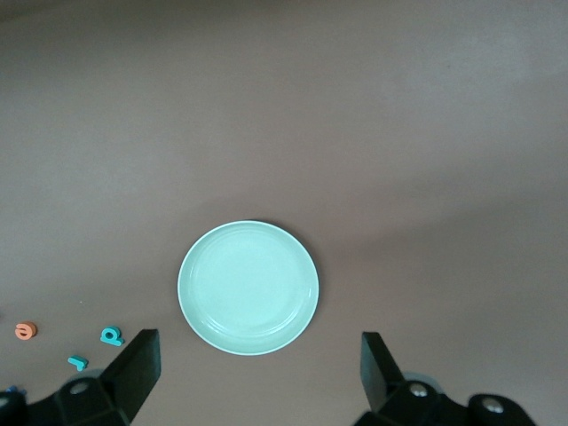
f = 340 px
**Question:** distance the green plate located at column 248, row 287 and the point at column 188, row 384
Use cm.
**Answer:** 18.9 centimeters.

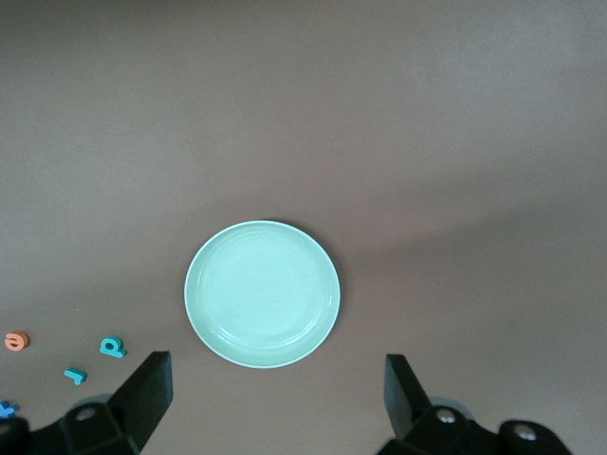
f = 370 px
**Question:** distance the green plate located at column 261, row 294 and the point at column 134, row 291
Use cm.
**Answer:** 17.2 centimeters.

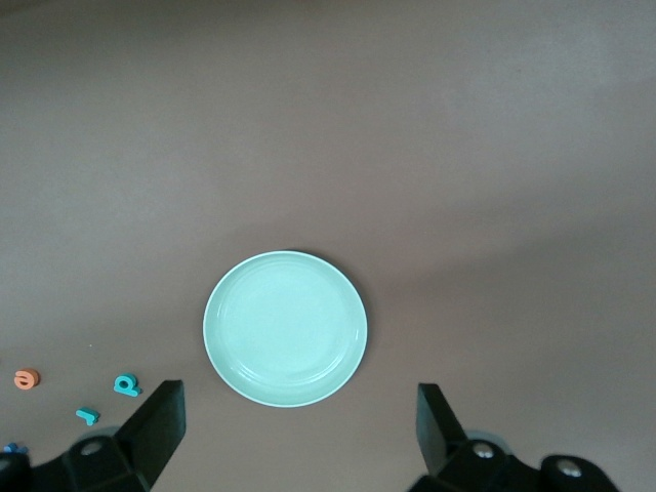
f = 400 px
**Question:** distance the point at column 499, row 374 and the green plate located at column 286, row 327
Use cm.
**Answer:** 28.4 centimeters.

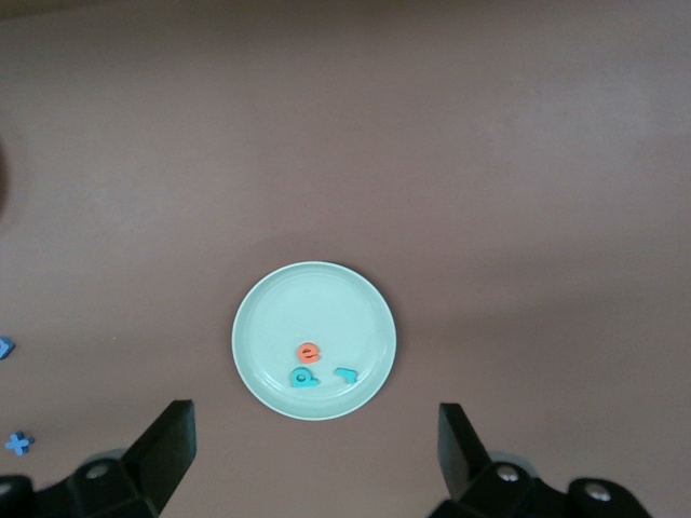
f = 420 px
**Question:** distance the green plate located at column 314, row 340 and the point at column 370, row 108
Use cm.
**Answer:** 29.3 centimeters.

